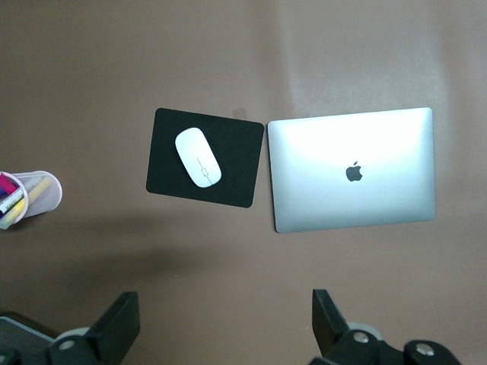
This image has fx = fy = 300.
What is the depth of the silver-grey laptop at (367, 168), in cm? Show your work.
Physical size ≈ 30.3 cm
Edges: (272, 177), (434, 163)
Size in pixels = √((434 - 272)² + (177 - 163)²) = 163 px
Depth = focal length · physical size / size in pixels = 300 · 30.3 / 163 = 55.8 cm
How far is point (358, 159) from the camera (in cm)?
54.6
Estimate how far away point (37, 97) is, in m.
0.552
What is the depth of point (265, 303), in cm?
57.9
